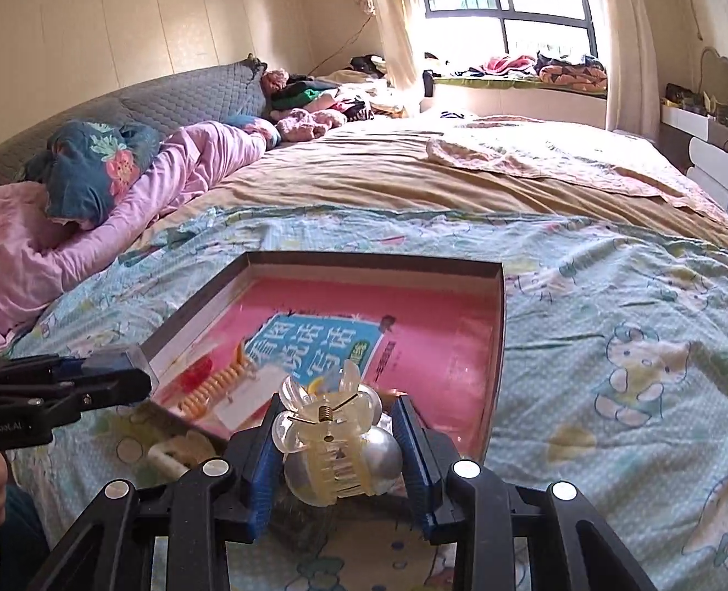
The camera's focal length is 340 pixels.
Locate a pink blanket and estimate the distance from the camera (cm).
(124, 202), 67.6 cm

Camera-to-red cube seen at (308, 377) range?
No red cube in view, so I can't say.

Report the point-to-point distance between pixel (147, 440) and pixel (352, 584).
about 20.2 cm

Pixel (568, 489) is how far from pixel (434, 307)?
about 25.7 cm

